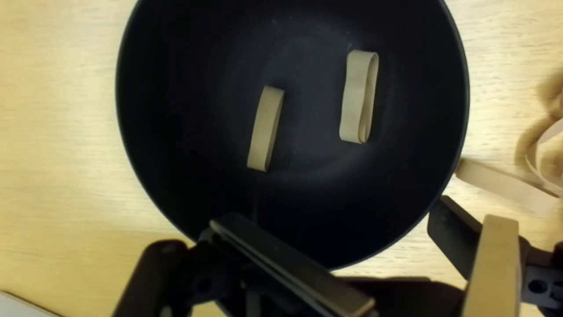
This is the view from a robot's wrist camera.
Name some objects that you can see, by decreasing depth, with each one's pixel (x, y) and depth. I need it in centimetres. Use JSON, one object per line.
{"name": "beige rubber band", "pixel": [267, 118], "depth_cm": 20.6}
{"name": "black bowl", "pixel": [192, 75], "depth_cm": 20.2}
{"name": "beige rubber band", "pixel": [541, 197], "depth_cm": 19.4}
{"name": "beige rubber band", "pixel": [362, 67], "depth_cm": 18.4}

